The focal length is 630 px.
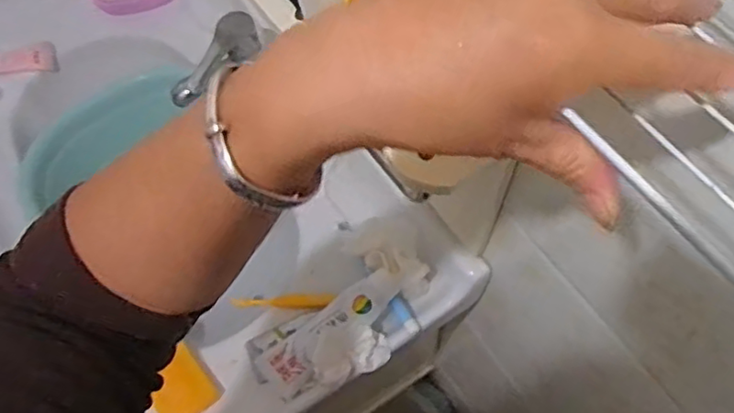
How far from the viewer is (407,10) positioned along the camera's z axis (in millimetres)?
203

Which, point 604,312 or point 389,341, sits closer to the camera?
point 604,312

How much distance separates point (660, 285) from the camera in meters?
0.442

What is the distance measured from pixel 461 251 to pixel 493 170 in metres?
0.171

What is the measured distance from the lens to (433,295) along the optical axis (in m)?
0.721

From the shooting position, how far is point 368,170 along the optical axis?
2.504ft

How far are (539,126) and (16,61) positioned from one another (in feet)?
2.946

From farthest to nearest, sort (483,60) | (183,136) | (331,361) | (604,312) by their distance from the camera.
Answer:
1. (331,361)
2. (604,312)
3. (183,136)
4. (483,60)

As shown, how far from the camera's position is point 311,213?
30.44 inches

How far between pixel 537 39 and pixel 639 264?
1.021ft

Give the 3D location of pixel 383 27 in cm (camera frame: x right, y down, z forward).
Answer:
(0.5, -5.8, 20.3)

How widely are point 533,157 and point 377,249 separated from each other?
0.492 m

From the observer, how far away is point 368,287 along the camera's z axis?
0.684 meters

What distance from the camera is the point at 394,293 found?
2.232ft

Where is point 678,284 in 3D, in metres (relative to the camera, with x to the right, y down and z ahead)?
(0.211, 0.053, 0.428)

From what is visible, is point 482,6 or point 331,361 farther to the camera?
point 331,361

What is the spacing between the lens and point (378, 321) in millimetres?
714

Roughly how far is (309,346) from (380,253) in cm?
13.0

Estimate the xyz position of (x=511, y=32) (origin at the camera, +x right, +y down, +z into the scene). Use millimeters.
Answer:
(44, -53, 192)

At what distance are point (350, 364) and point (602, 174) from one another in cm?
46.4

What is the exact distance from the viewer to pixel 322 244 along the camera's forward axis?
2.530ft

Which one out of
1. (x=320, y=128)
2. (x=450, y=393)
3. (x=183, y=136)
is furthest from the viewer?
(x=450, y=393)
